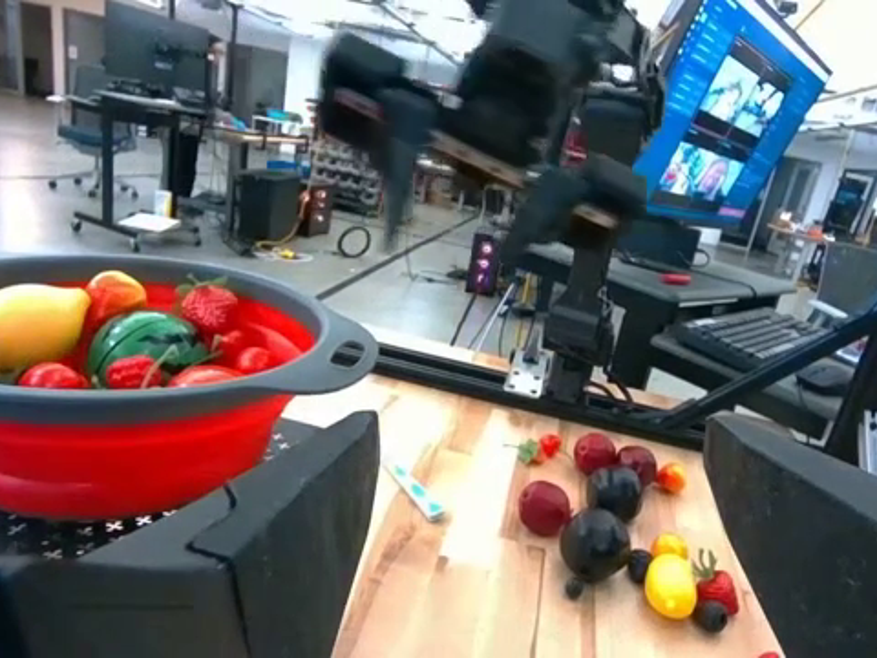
toward the berry @ 711,618, the camera-relative depth direction for the yellow fruit @ 24,320: farther
In this picture, the berry @ 711,618 is positioned, with respect to the yellow fruit @ 24,320, to the right.
If the robot picked up the berry @ 711,618, it would carry it to the red bowl @ 53,454 by moving it to the left in the frame.
the on-screen vertical direction for getting the red bowl @ 53,454 to the berry @ 711,618 is down
